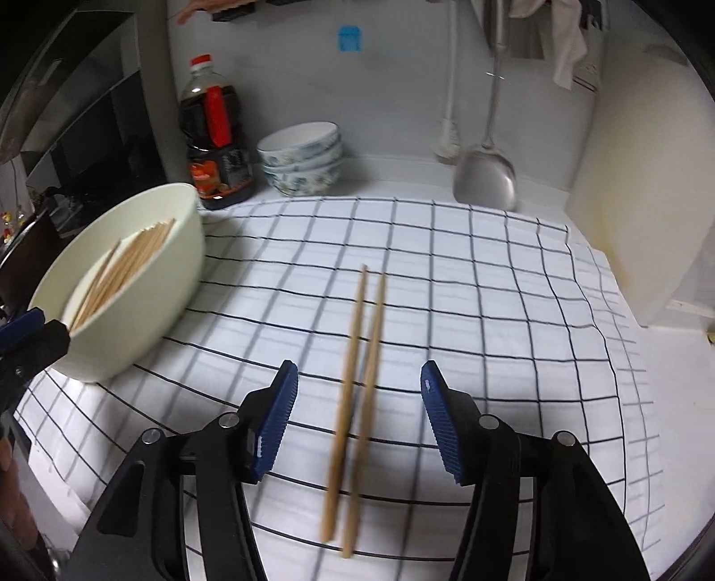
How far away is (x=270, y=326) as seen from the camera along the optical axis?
0.739 ft

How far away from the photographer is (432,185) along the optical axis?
0.408 m

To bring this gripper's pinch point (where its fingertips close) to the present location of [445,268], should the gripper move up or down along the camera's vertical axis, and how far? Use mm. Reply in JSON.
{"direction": "up", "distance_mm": 74}

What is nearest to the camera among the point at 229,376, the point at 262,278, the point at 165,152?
the point at 229,376

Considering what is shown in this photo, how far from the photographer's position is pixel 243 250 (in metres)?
0.298

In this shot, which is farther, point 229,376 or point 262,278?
point 262,278

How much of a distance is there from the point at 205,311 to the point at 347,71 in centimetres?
37.9

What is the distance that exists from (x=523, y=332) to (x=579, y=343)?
0.211ft

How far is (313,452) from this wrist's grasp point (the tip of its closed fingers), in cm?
7.1

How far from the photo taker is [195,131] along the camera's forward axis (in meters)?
0.291

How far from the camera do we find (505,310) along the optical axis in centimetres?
22.8

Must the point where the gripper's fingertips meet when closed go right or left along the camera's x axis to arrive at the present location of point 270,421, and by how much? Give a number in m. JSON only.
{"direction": "left", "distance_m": 0.029}

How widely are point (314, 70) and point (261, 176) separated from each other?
0.680ft

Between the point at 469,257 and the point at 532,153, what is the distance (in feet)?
0.859

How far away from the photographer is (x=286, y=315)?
0.234 metres

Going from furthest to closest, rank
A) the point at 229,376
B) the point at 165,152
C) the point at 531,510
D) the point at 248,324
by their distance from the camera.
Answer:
the point at 165,152
the point at 248,324
the point at 229,376
the point at 531,510

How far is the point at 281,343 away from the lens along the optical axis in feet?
0.702

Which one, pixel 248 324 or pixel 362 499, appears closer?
pixel 362 499

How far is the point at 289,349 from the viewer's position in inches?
8.28

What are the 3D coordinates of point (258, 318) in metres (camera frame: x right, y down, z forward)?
(-0.089, 0.012, 0.232)

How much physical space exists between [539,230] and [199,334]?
39.8cm

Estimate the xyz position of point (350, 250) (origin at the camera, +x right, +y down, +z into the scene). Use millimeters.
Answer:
(-9, -57, 288)

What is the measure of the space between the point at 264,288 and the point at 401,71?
356mm

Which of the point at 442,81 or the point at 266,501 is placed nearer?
the point at 266,501

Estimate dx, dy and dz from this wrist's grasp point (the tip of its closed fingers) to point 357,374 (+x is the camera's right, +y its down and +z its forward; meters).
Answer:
(-0.002, 0.014, 0.065)

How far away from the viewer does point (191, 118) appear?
273 mm

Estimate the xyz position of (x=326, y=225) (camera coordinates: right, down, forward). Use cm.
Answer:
(-3.8, -9.4, 31.1)
